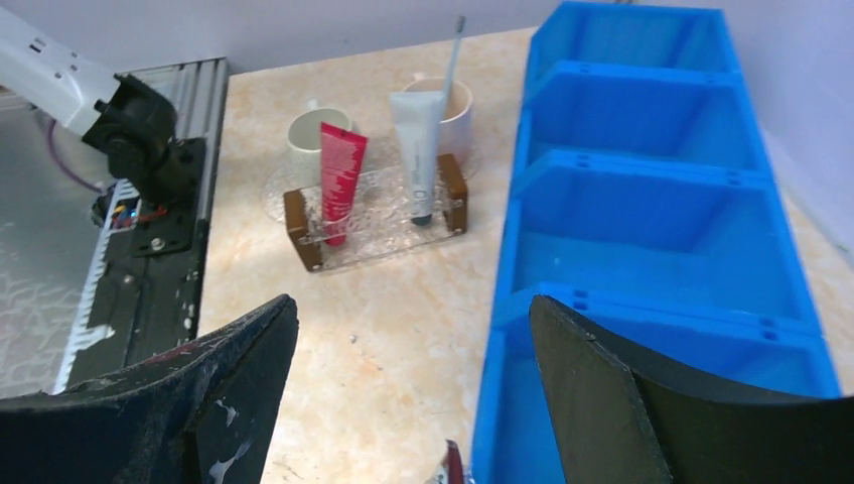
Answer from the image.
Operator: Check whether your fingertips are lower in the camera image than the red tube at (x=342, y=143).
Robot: Yes
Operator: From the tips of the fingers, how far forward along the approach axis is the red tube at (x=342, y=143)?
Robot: 0.247m
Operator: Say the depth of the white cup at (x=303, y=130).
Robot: 0.517m
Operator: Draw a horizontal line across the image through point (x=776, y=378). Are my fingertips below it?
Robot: No
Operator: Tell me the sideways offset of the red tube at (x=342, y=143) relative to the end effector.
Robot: Left by 0.072m
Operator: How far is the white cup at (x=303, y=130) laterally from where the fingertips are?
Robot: Left by 0.142m
